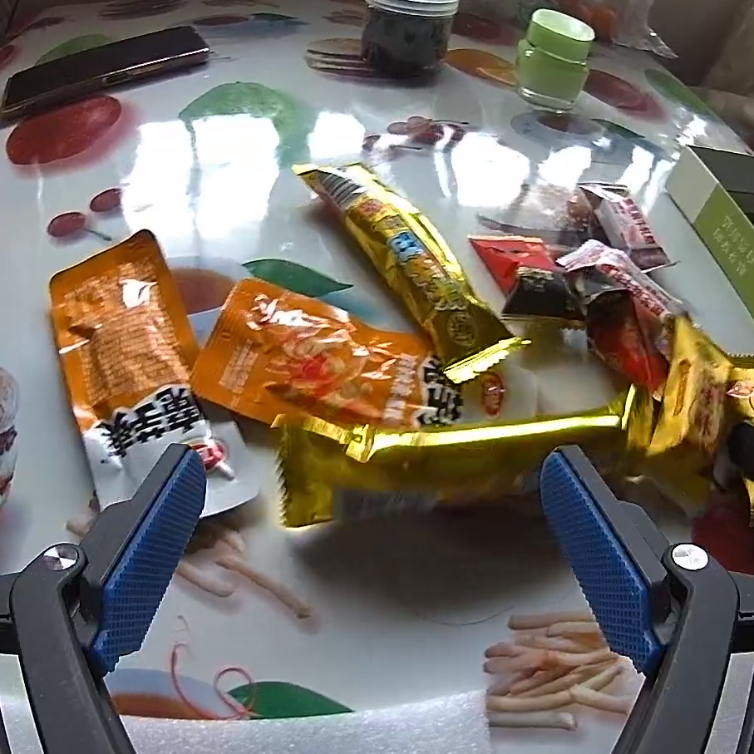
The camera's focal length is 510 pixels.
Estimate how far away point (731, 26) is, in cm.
55.9
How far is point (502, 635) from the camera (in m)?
0.133
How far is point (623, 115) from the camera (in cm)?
35.9
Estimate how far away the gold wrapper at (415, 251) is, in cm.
20.8
